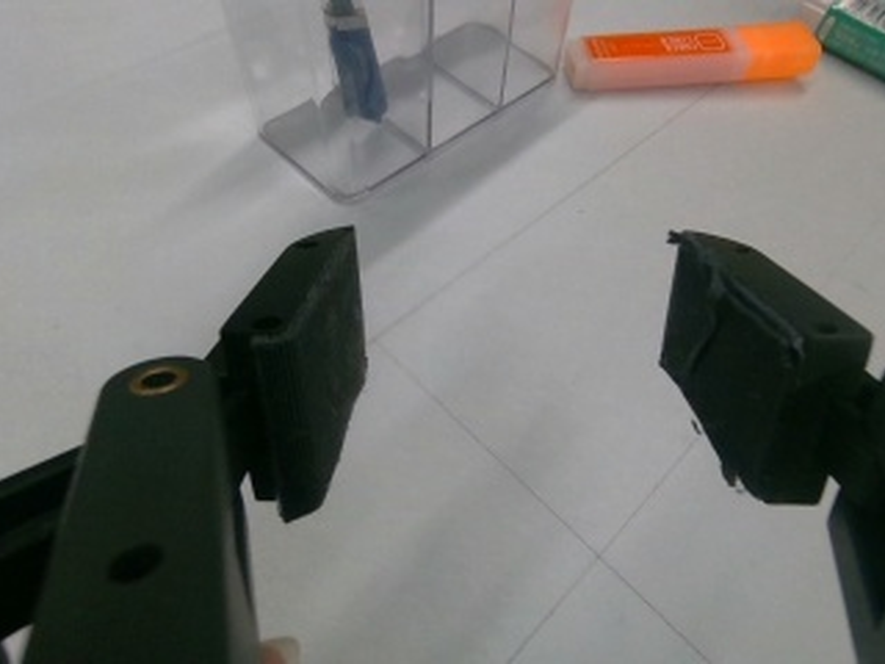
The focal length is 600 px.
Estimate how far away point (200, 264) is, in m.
0.204
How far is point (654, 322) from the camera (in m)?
0.203
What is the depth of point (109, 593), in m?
0.050
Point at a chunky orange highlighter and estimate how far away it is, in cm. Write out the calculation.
Location: (767, 51)
Edges: (565, 65), (819, 48)
Span in the image = √((819 - 565)² + (65 - 48)²) = 255 px
Real span ≈ 11.7 cm
Depth = focal length × real span / span in the image = 600 × 11.7 / 255 = 27.5 cm
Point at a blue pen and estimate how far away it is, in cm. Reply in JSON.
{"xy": [352, 40], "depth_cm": 17.7}
